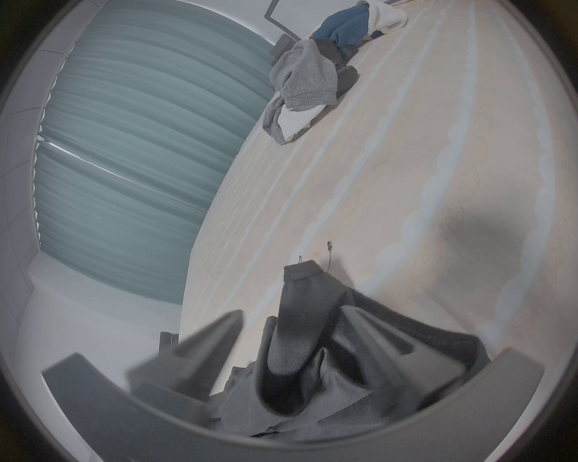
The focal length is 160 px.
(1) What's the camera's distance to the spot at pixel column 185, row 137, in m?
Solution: It's about 1.062 metres away.
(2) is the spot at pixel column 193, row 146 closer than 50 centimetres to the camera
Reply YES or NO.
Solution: NO
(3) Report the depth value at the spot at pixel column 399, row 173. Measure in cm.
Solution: Looks like 10.7 centimetres.
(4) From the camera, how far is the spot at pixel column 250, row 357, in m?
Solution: About 0.170 metres.
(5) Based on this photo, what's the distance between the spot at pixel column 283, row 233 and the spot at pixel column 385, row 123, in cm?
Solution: It's about 18.0 centimetres.
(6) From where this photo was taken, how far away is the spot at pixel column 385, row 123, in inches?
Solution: 5.1 inches.
